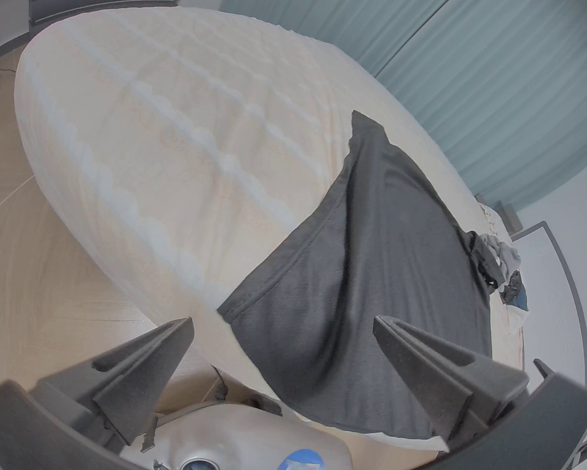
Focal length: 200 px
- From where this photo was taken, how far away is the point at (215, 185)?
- ~126 mm
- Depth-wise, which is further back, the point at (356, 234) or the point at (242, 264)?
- the point at (356, 234)
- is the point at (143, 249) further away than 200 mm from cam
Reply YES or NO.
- NO
